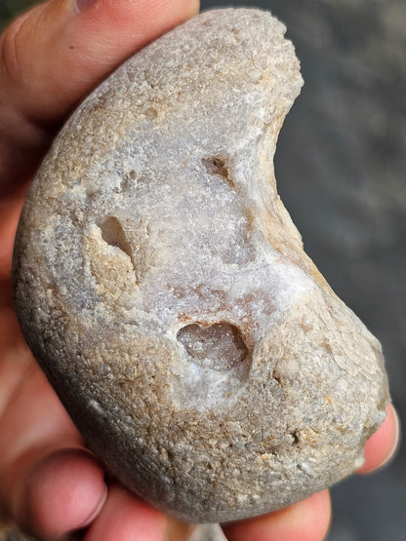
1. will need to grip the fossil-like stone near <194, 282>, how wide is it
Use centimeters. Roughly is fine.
5 cm
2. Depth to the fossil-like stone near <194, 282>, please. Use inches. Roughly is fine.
7 in
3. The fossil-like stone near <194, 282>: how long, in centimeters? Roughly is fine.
8 cm
